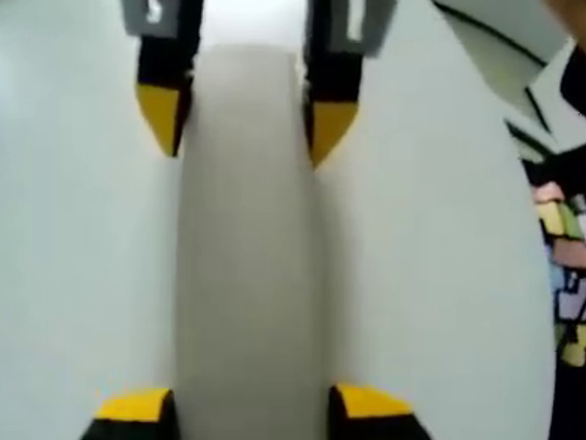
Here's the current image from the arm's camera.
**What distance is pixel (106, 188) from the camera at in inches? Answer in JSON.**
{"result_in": 6}

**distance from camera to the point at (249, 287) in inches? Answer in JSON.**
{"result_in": 4}

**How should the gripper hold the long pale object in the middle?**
close gently across its narrow width

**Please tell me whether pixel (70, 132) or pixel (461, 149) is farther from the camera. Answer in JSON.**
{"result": "pixel (461, 149)"}

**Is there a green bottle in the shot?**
No, I don't see a green bottle anywhere.

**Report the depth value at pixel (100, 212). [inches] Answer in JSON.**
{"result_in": 6}

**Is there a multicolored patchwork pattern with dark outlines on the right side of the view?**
yes, at the right edge

